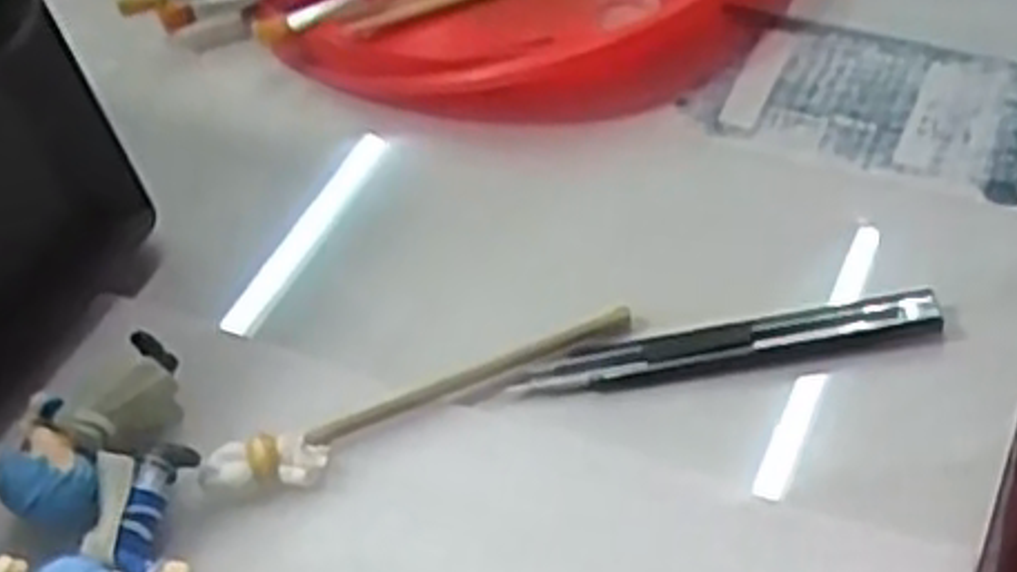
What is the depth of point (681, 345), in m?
0.423
